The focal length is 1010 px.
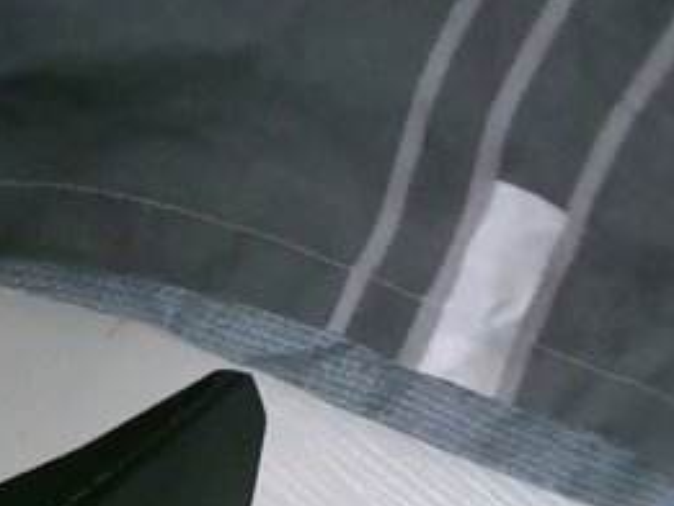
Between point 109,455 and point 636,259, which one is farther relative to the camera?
point 636,259

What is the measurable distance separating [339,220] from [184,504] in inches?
5.72

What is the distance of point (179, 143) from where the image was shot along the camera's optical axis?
0.25 metres

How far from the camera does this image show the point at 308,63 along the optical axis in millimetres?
253

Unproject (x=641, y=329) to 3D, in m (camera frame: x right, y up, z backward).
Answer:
(0.083, -0.021, -0.267)

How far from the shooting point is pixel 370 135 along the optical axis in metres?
0.26

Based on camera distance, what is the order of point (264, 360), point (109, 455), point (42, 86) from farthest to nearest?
1. point (264, 360)
2. point (42, 86)
3. point (109, 455)

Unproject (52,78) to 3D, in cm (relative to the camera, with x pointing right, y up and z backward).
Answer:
(-6.4, 4.0, -24.8)

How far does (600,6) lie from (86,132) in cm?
12.9

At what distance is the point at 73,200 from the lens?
254mm

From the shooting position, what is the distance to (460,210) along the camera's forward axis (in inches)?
10.46

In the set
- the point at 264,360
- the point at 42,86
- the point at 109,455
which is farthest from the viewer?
the point at 264,360

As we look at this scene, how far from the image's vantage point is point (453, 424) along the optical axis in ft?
0.91

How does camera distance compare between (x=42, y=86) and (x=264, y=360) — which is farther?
(x=264, y=360)

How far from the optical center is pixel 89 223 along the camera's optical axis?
0.840ft

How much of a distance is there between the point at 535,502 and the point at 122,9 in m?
0.17

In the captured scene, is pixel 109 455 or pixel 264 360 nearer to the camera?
pixel 109 455

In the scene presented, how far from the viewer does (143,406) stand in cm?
27.7

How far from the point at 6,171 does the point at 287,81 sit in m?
0.07

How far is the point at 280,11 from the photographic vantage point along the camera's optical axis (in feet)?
0.81

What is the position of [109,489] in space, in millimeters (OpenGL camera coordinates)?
(-22, -23, -103)

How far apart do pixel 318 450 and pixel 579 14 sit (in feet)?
0.45

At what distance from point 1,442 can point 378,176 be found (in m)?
0.12
